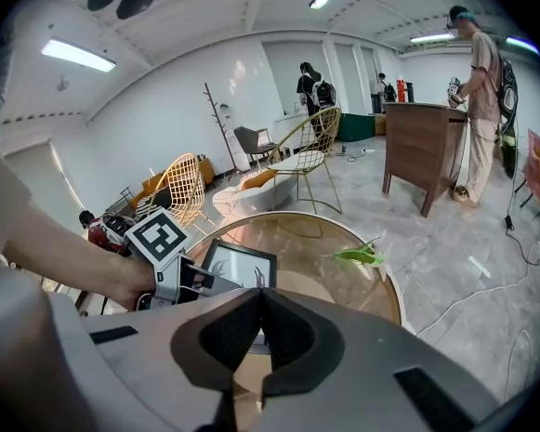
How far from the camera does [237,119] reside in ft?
7.857

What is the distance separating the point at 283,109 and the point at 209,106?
149.6cm

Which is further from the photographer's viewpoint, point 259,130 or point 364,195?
point 259,130

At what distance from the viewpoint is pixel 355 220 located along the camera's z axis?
940 millimetres

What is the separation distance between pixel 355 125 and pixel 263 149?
216.4cm

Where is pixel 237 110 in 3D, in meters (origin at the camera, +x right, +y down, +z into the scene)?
(-0.600, -2.061, 2.314)

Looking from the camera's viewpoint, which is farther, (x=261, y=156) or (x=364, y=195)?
(x=261, y=156)

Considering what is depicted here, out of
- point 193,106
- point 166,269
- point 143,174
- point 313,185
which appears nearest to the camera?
point 166,269

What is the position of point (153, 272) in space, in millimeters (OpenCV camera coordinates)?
(-136, 67, 128)

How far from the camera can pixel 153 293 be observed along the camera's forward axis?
4.87 inches

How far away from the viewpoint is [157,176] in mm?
2401

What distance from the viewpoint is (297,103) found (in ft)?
8.293

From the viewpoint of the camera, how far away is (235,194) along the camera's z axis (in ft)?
3.620

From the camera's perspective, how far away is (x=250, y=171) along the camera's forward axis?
2.719 meters

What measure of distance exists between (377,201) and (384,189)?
170 mm

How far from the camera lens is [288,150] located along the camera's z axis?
9.484ft

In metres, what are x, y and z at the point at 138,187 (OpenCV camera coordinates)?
(-3.021, -0.688, 2.437)

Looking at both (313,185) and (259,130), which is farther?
(259,130)

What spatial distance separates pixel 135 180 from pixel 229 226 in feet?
11.609

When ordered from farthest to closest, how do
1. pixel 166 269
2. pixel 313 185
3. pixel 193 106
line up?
pixel 193 106 → pixel 313 185 → pixel 166 269

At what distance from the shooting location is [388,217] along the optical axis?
86.3cm

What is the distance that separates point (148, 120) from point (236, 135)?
82.81 inches

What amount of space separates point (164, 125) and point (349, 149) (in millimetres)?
3629
